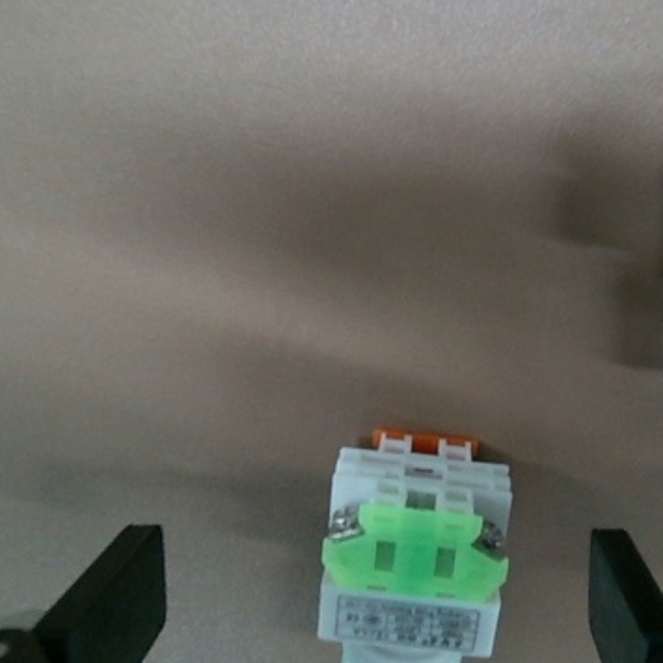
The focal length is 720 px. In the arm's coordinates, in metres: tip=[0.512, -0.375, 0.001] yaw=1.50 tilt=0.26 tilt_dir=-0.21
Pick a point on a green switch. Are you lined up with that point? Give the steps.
Green switch: pixel (412, 557)
Spot straight below the gripper: (379, 543)
Gap right in the image ≈ 0.009 m
Gap up in the image ≈ 0.012 m
Image right, in the arm's axes = (cos(yaw), sin(yaw)) = (cos(1.50), sin(1.50)) = (0.071, 0.997)
Image up, in the arm's axes = (-sin(yaw), cos(yaw)) = (-0.997, 0.071)
Move = gap right · image right + gap up · image up = 0.009 · (0.071, 0.997) + 0.012 · (-0.997, 0.071) = (-0.011, 0.010) m
Target = tip + move = (0.512, -0.375) + (-0.011, 0.010) = (0.501, -0.365) m
Distance to move = √((-0.011)² + 0.010²) = 0.015 m
Lined up (within 0.02 m)? 0.015 < 0.02, so yes
